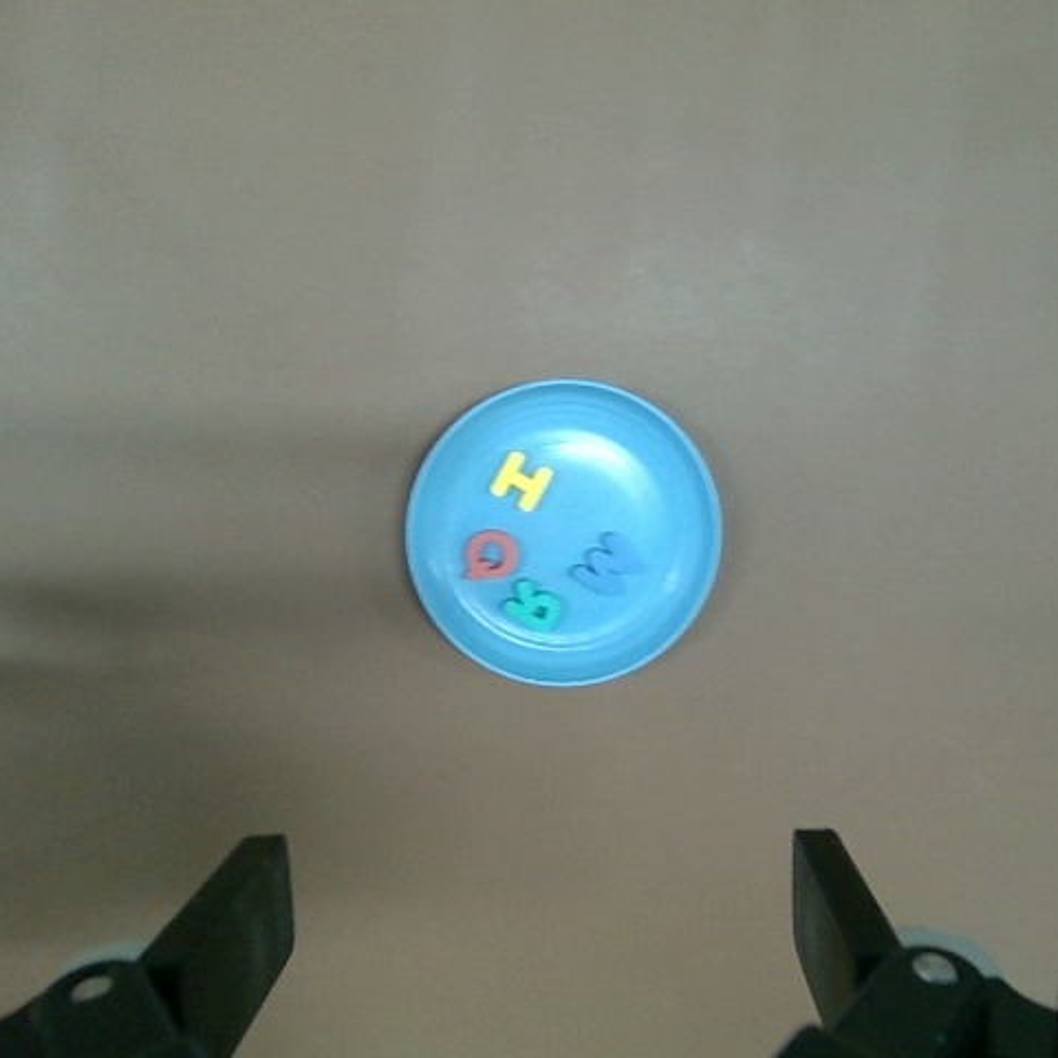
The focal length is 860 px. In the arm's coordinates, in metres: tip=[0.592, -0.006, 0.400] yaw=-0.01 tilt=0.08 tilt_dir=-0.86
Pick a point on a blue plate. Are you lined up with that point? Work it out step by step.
Blue plate: pixel (563, 530)
Going straight down, the gripper lands at: (544, 517)
Gap right in the image ≈ 0.012 m
Gap up in the image ≈ -0.009 m
Image right, in the arm's axes = (cos(yaw), sin(yaw)) = (cos(-0.01), sin(-0.01)) = (1.000, -0.010)
Image up, in the arm's axes = (-sin(yaw), cos(yaw)) = (0.010, 1.000)
Move = gap right × image right + gap up × image up = 0.012 × (1.000, -0.010) + (-0.009) × (0.010, 1.000) = (0.012, -0.009) m
Target = tip + move = (0.592, -0.006) + (0.012, -0.009) = (0.604, -0.015) m
Length of the move = √(0.012² + (-0.009)²) = 0.015 m
Lined up (within 0.02 m)? 0.015 < 0.02, so yes
